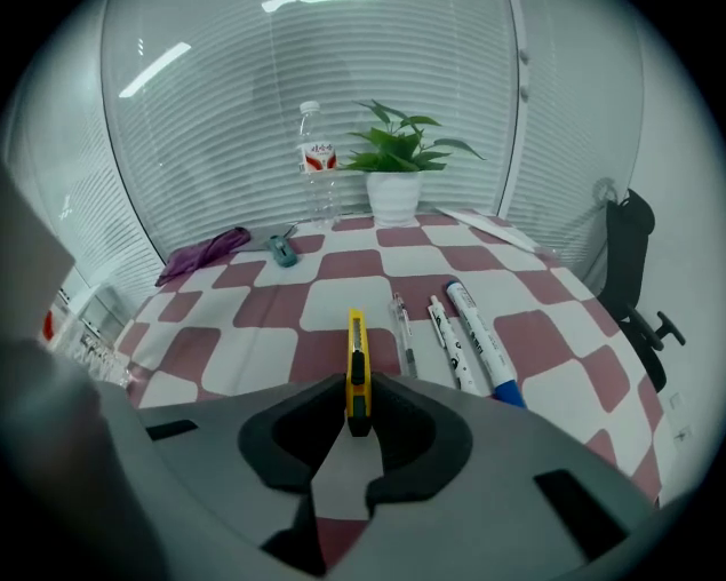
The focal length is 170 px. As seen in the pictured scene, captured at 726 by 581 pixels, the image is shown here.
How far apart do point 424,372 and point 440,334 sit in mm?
36

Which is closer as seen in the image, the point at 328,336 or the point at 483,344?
the point at 483,344

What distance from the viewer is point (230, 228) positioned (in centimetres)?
39.3

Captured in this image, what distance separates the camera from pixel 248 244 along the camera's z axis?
30.9 cm

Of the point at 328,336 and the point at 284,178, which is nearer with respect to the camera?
the point at 328,336

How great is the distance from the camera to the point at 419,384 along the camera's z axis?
8.6 centimetres

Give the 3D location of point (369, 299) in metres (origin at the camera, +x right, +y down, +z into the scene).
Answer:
(0.007, 0.009, 0.179)

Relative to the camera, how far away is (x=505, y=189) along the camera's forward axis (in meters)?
0.351

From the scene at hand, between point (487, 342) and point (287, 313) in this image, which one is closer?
point (487, 342)

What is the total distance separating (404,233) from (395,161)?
0.386 feet

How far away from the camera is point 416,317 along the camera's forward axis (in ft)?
0.516

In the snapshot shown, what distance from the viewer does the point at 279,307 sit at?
7.05 inches

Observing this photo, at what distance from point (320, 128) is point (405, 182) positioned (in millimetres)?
170

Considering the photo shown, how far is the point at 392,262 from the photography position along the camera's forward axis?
22.6 cm

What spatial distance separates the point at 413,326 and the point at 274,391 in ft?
0.391

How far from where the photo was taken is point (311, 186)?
10.74 inches

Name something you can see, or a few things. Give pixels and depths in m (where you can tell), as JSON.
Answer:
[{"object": "blue-tipped marker", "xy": [483, 340], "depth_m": 0.118}, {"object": "white pen", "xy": [445, 335], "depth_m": 0.132}, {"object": "clear pen", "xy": [403, 331]}]

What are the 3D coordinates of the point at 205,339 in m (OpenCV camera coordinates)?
(-0.175, 0.055, 0.148)
